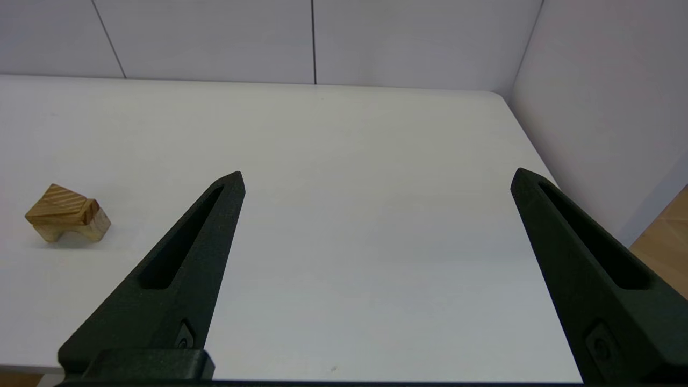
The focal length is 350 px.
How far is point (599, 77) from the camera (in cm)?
45.6
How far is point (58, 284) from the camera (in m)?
0.343
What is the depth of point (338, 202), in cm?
44.4
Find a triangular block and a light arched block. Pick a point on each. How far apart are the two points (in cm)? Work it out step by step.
Triangular block: at (57, 206), depth ≈ 36.7 cm
Light arched block: at (94, 229), depth ≈ 37.9 cm
Offset across the image ≈ 4.0 cm
Depth offset = 37.9 − 36.7 = 1.2 cm
Distance = √(offset across the image² + depth offset²) = √(4.0² + 1.2²) = 4.2 cm
